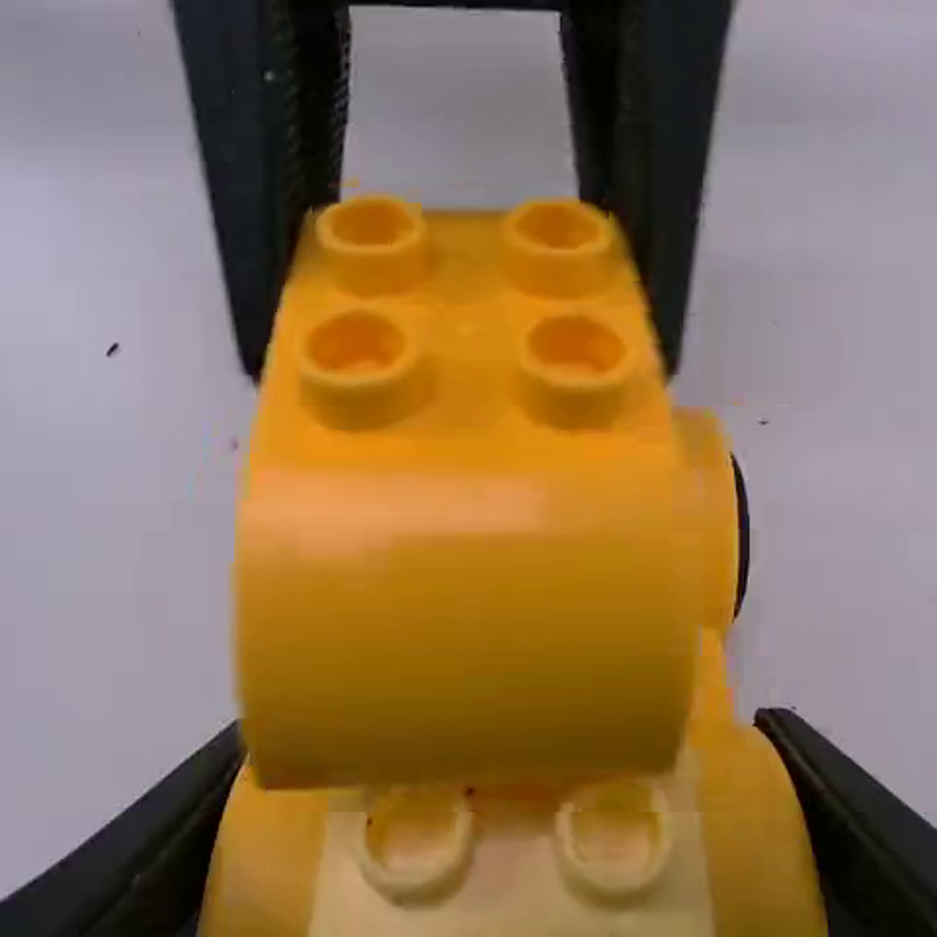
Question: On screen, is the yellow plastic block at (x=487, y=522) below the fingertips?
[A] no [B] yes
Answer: A

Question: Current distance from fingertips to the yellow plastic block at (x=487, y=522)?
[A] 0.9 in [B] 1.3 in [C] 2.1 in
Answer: C

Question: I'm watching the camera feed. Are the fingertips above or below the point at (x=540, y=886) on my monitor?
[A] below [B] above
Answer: B

